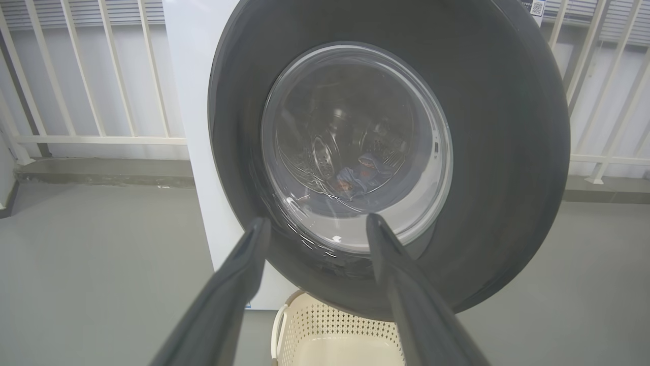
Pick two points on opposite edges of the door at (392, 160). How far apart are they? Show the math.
Actual size ≈ 48.4 cm
Endpoints: (214, 160), (569, 160)
Apparent size = 569 − 214 = 355 px
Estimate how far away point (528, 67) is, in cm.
20.7
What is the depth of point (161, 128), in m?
1.39
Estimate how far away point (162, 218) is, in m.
1.09
